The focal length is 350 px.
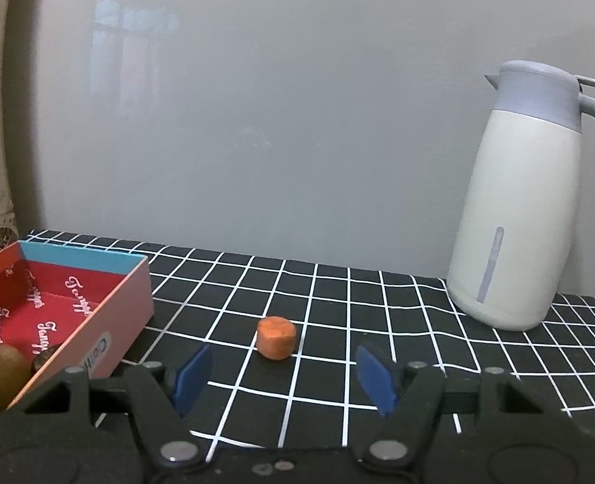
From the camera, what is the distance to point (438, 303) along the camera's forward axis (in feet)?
1.177

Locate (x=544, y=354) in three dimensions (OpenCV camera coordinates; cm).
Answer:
(24.6, 10.6, 27.6)

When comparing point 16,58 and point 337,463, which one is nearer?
point 337,463

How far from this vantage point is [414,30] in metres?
0.351

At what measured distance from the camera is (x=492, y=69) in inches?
13.70

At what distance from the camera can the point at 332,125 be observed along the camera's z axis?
40.7 centimetres

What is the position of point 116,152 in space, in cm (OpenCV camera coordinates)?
(-26.4, -13.5, 46.2)

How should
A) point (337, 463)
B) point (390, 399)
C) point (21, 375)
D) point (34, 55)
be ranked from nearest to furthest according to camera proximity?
1. point (337, 463)
2. point (390, 399)
3. point (21, 375)
4. point (34, 55)

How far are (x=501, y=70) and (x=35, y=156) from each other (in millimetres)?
700

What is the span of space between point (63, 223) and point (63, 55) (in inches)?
11.48

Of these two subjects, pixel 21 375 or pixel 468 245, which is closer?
pixel 21 375

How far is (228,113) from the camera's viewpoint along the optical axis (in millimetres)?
421

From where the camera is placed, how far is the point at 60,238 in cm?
44.3

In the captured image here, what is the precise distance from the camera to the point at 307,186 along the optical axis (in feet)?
1.427

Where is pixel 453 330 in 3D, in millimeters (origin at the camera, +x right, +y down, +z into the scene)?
(151, 83, 311)

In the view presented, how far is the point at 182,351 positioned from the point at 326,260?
0.798 feet

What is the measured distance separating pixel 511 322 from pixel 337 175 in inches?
10.26

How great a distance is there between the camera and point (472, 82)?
1.178ft

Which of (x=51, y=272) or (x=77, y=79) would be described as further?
(x=77, y=79)

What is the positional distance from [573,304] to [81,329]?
543 mm

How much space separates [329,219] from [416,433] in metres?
0.391

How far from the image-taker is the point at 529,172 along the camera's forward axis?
0.875 ft

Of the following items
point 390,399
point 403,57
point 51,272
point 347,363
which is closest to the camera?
point 390,399
